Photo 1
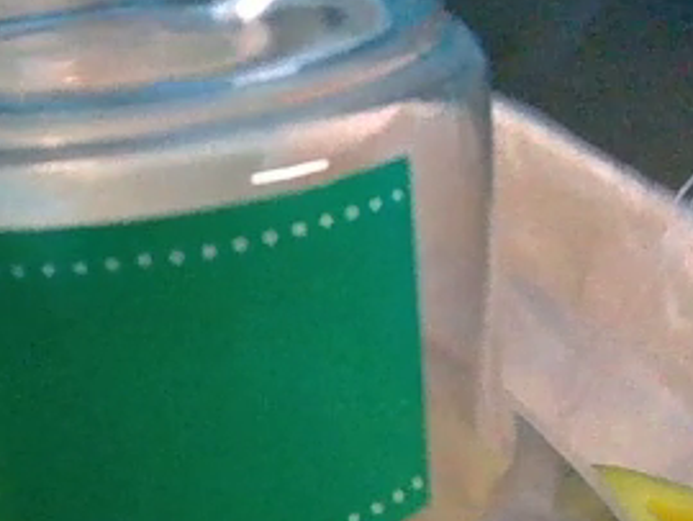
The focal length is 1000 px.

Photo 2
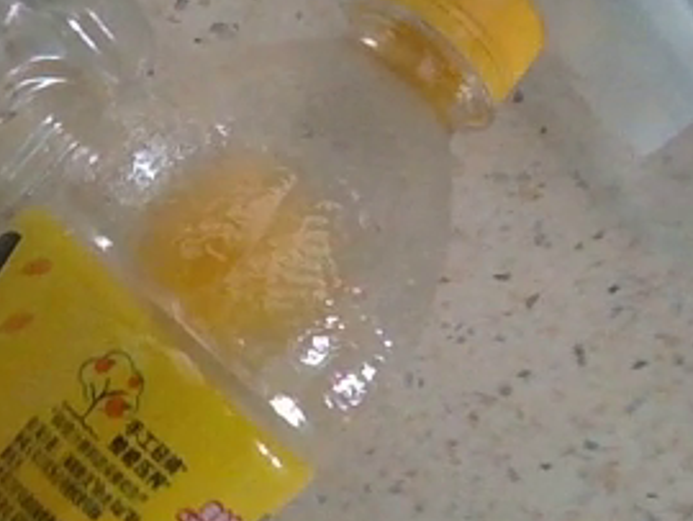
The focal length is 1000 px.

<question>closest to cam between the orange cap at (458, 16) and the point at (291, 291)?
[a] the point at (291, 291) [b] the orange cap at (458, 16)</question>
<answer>a</answer>
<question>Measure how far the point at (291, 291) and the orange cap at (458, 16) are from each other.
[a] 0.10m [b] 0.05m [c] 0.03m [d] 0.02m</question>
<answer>b</answer>
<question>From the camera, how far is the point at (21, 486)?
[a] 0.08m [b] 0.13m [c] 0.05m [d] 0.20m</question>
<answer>b</answer>
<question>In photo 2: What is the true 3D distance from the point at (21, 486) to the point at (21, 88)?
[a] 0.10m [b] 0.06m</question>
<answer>b</answer>
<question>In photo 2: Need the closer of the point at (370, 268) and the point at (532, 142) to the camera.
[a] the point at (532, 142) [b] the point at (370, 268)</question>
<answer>b</answer>
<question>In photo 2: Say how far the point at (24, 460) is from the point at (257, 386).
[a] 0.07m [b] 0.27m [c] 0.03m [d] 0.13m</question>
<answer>c</answer>
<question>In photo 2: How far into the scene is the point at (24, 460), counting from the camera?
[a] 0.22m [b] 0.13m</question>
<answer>b</answer>
